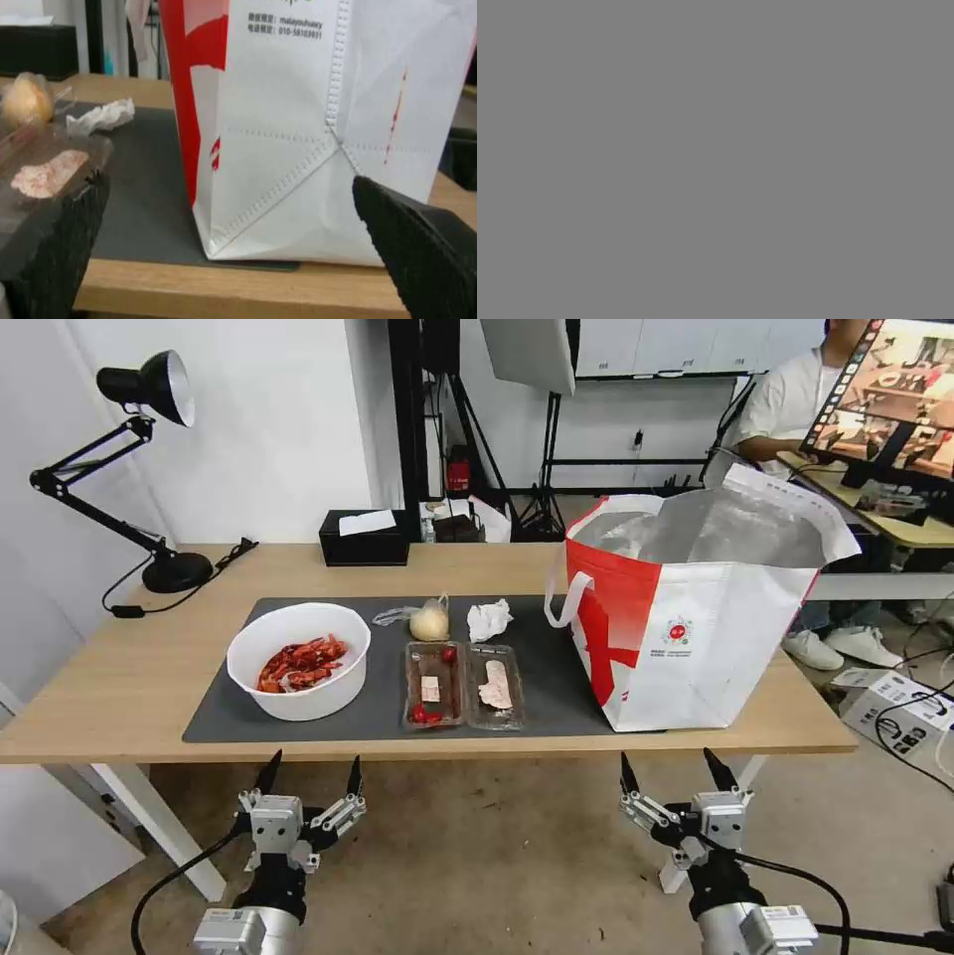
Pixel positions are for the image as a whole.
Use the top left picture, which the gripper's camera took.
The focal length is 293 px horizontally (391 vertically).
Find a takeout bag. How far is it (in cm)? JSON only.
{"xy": [327, 116], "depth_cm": 23.9}
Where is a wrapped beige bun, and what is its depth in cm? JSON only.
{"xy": [26, 101], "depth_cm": 47.8}
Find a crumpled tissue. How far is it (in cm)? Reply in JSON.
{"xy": [100, 116], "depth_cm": 49.3}
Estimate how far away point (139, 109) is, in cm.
61.3
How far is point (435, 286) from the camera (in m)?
0.078
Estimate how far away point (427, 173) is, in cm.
25.6
